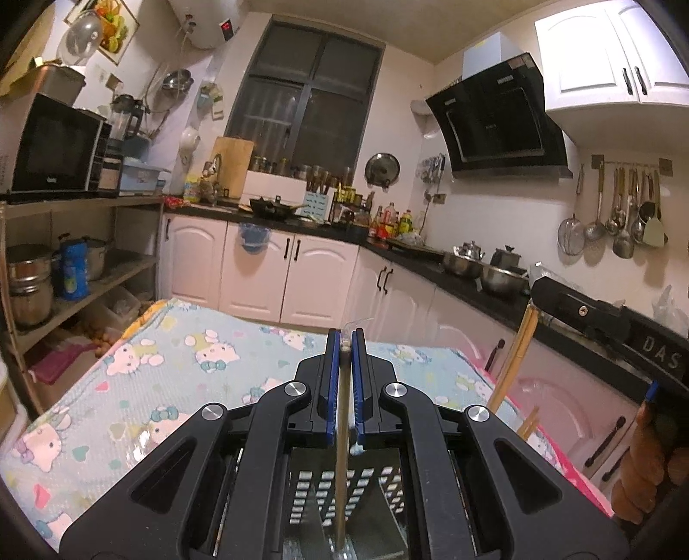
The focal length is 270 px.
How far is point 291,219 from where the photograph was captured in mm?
1687

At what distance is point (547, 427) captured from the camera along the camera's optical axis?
0.376 m

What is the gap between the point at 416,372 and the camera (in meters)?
0.522

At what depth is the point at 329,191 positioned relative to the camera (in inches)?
80.89

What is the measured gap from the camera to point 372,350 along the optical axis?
0.583 metres

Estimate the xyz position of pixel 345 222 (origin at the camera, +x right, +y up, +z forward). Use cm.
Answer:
(1.1, 39.3, 198.3)

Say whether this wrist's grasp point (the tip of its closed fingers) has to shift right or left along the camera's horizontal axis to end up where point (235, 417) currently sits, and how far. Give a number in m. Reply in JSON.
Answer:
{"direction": "left", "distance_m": 0.033}

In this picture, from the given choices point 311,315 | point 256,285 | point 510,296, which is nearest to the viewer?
point 510,296

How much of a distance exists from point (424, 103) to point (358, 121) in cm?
62.3

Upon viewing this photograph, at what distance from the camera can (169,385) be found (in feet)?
0.983

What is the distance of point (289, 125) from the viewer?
1.971m

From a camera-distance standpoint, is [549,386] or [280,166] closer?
[549,386]

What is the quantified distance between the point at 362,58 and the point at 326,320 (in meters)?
2.363

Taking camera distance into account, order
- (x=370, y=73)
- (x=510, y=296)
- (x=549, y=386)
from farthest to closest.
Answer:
(x=370, y=73) > (x=510, y=296) > (x=549, y=386)

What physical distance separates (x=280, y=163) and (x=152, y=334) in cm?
186.1

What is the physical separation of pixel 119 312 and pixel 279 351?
0.970 metres

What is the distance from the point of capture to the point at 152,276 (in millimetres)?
1290

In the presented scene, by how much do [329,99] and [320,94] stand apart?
0.323ft

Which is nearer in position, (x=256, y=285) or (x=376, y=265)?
(x=376, y=265)

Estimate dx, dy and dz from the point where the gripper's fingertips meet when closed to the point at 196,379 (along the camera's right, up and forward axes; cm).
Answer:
(-22.4, -12.5, 20.7)

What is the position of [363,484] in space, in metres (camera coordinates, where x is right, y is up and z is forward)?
(0.015, -0.160, 0.155)

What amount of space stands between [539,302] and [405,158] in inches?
89.41

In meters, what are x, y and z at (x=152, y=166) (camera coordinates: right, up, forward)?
(-1.008, 0.566, 1.043)

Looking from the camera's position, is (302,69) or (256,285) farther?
(302,69)

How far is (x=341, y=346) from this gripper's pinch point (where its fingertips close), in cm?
2.3

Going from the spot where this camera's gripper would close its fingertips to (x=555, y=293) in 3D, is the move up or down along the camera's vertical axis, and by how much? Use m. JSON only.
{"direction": "up", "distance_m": 0.024}

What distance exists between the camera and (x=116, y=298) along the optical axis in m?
0.912
